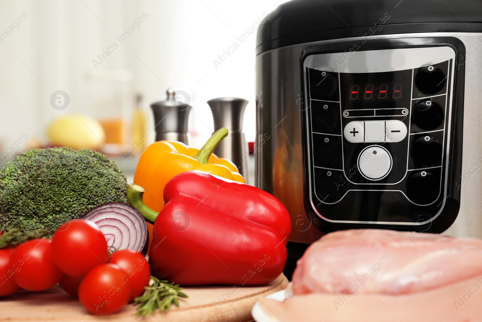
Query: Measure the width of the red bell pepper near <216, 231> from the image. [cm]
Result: approx. 7.8 centimetres
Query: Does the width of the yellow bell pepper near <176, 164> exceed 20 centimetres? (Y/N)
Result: N
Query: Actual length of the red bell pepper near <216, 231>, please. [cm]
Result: approx. 12.0 centimetres
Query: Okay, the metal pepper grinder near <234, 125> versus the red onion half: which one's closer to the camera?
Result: the red onion half
